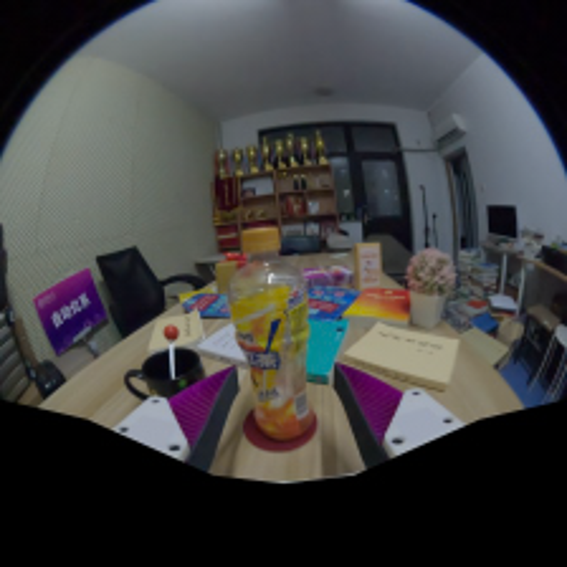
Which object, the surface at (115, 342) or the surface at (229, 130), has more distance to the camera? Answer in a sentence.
The surface at (229, 130) is more distant.
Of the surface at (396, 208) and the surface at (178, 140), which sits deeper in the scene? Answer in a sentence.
I think the surface at (396, 208).
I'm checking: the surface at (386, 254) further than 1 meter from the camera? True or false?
True
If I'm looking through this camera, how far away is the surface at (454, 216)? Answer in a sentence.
The camera is 2.77 meters from the surface at (454, 216).
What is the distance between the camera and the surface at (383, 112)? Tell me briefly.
Somewhere near 2.55 meters.
